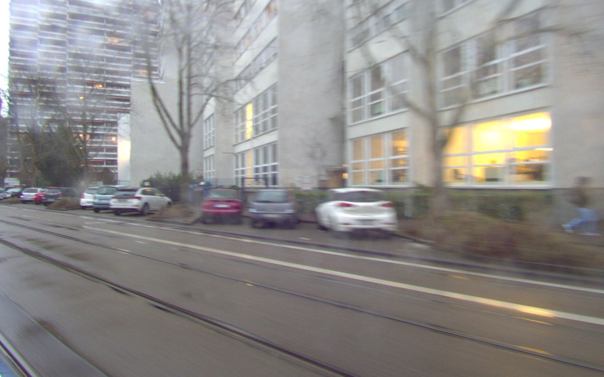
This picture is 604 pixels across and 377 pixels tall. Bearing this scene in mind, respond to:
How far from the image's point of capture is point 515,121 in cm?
1525

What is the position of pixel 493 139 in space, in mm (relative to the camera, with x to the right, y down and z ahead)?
(10225, -2577, 20288)

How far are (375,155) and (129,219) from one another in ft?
49.1

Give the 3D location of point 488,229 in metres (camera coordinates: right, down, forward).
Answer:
(4.21, 0.89, 8.60)

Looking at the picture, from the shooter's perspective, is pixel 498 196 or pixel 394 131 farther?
pixel 394 131

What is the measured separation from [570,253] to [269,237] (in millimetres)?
7047

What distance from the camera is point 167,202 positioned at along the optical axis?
20891 millimetres

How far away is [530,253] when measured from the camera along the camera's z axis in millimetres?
7175

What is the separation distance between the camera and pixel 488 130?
63.7 ft

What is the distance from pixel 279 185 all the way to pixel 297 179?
49.1 inches

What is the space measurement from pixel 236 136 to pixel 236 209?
19.1 metres

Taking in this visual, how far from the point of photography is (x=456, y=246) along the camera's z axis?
846cm

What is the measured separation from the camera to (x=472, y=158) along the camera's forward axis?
16924 mm

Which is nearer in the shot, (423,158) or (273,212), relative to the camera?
(273,212)

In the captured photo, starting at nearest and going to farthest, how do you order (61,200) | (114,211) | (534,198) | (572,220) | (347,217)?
1. (347,217)
2. (572,220)
3. (534,198)
4. (114,211)
5. (61,200)

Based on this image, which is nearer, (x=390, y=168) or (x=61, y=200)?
(x=390, y=168)

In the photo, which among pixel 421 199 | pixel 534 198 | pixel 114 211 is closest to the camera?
pixel 534 198

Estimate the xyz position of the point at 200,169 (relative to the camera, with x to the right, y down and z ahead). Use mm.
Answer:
(-10891, -2013, 38418)

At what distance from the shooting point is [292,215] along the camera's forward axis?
1284 centimetres

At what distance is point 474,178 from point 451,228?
8535 millimetres

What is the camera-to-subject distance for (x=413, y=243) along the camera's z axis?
10178mm

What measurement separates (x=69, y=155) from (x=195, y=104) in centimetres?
1675

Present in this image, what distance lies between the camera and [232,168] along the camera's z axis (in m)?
32.6
